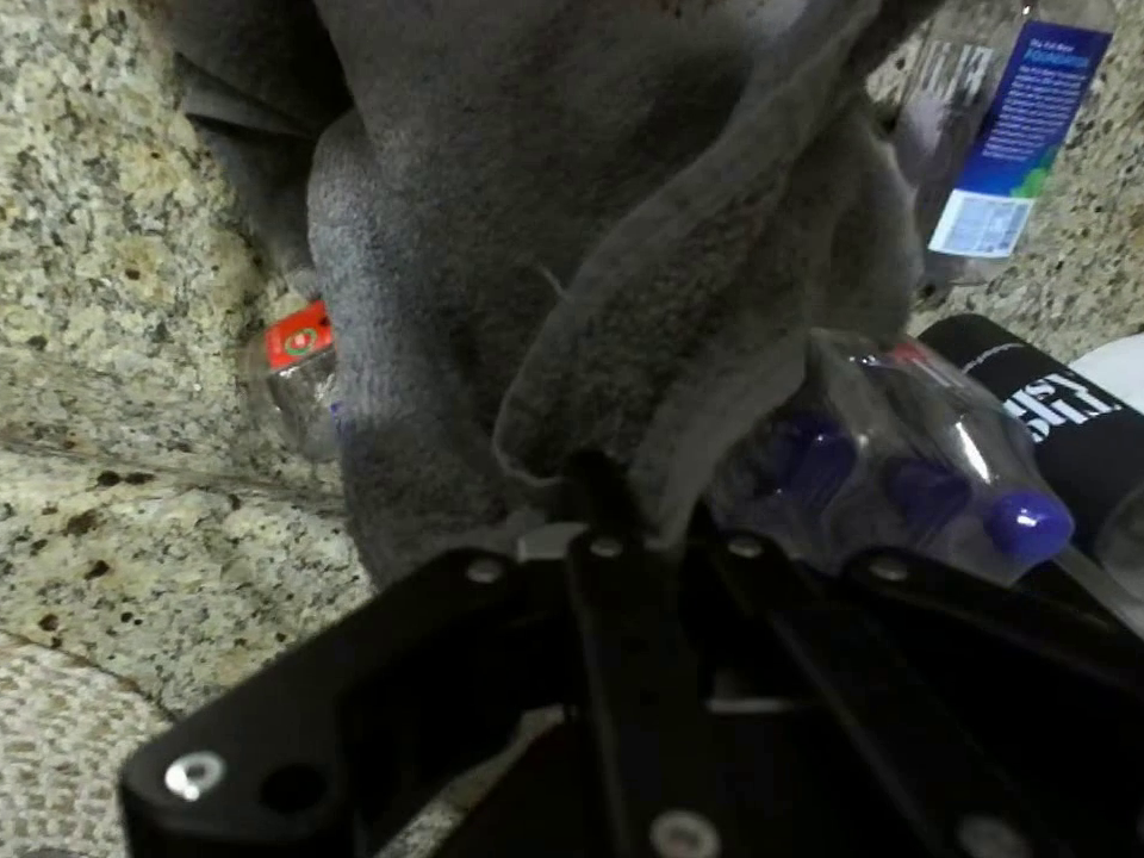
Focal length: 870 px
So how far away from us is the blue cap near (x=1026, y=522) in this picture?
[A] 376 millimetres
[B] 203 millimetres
[A]
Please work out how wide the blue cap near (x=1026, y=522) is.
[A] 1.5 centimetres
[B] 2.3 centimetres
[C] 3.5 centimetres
[C]
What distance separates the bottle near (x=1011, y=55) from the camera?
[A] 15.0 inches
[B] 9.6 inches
[A]
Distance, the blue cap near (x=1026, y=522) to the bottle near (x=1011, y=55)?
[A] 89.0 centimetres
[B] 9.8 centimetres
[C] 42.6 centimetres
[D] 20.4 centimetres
[D]
